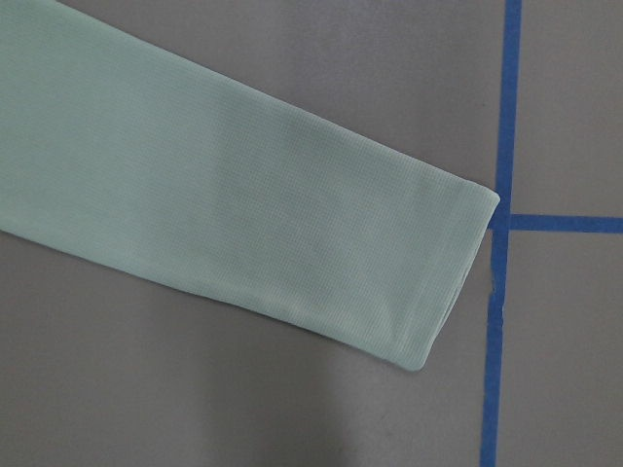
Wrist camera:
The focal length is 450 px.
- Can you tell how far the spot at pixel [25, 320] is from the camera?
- 30.7 cm.
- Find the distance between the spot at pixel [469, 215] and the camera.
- 28.2 cm.
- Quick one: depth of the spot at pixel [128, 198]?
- 29.9 cm.
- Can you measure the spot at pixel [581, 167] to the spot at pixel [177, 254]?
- 26.2 cm.
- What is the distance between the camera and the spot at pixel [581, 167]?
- 27.8 cm.
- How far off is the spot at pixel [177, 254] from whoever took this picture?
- 29.8 cm.
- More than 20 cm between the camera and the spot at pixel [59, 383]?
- Yes.
